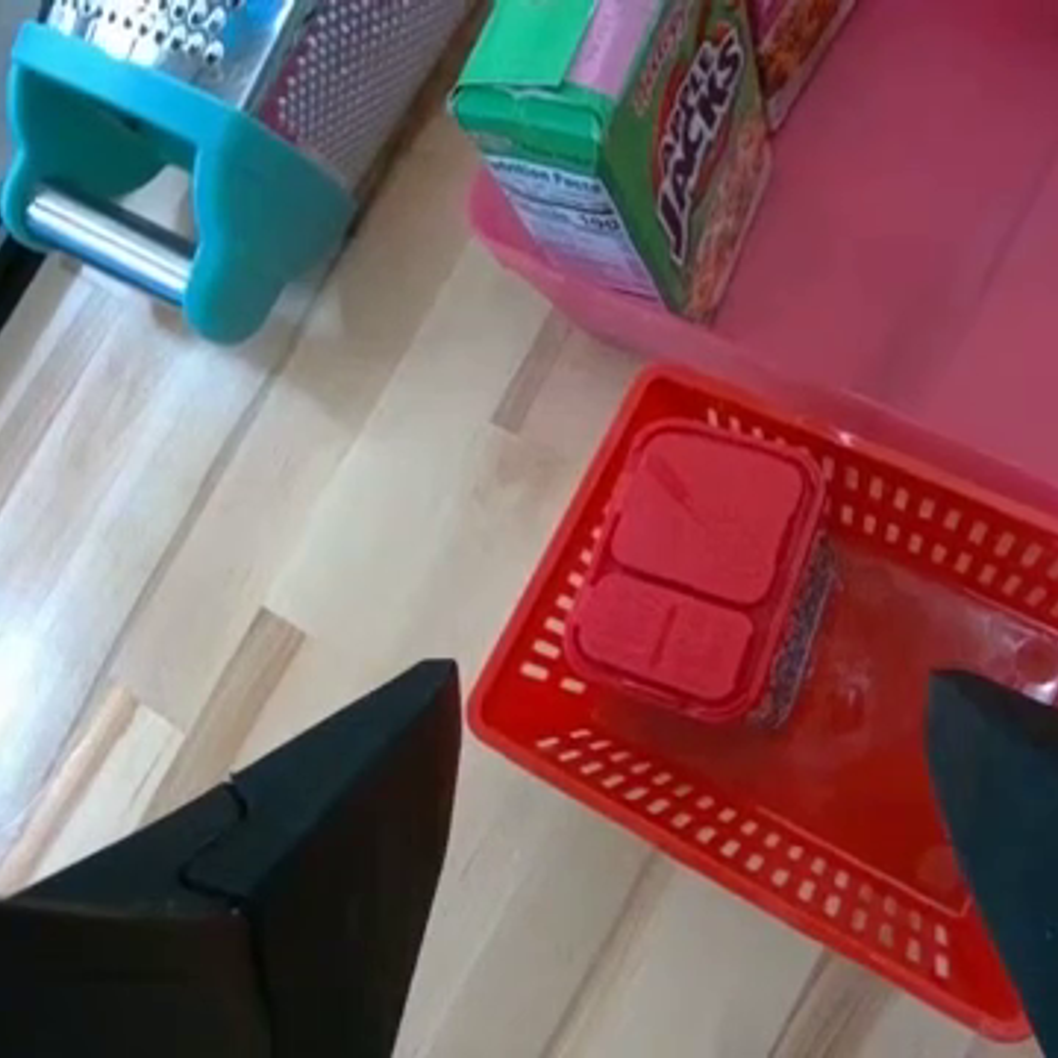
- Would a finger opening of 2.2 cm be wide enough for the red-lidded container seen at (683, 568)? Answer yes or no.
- no
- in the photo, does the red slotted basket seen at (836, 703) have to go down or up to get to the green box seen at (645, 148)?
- up
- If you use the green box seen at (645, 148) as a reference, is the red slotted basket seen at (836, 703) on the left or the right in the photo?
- right
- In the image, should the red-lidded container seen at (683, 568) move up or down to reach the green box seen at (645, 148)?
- up
